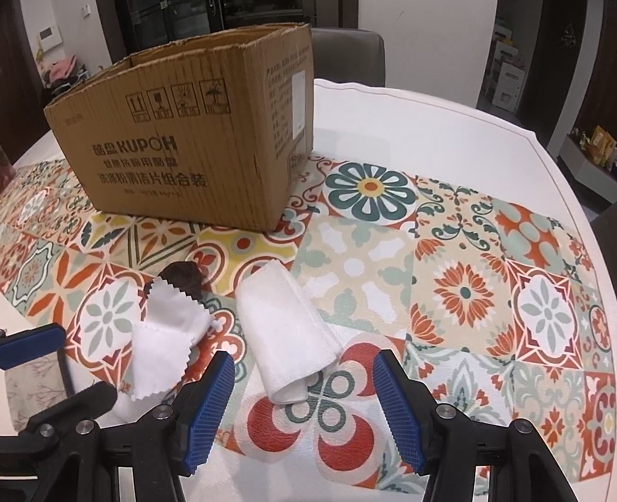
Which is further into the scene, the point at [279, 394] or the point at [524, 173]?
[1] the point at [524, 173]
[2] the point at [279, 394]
[1] the point at [524, 173]

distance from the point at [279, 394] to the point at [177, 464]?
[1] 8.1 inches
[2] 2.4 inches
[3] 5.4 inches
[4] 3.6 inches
[4] 3.6 inches

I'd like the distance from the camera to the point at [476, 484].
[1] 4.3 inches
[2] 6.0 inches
[1] 4.3 inches

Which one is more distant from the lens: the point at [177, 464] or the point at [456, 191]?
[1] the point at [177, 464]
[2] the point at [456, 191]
[2] the point at [456, 191]

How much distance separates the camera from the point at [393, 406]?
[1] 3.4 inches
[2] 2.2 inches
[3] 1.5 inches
[1] 3.4 inches

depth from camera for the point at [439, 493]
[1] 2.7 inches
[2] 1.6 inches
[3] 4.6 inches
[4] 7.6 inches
[2] 1.6 inches

